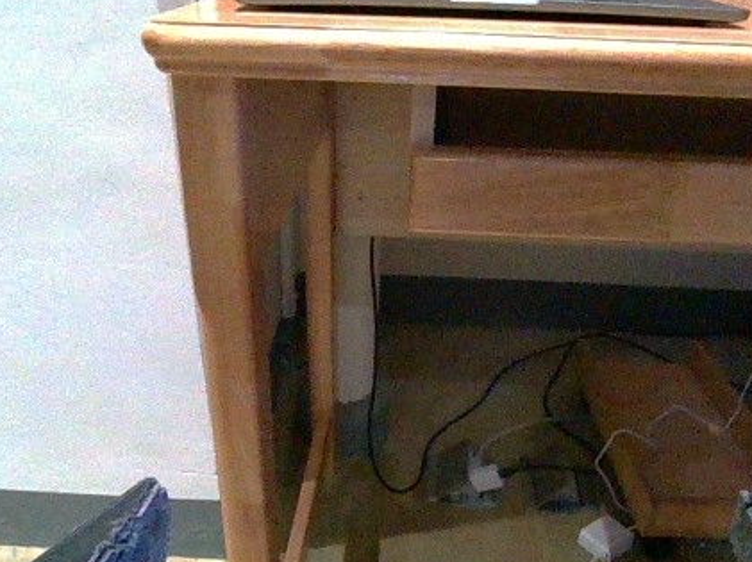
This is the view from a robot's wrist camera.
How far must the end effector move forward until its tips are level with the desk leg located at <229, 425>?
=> 35.3 cm
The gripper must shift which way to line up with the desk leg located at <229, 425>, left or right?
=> left
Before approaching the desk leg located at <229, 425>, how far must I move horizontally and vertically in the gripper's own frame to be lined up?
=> 12.4 cm to the left, 23.3 cm down
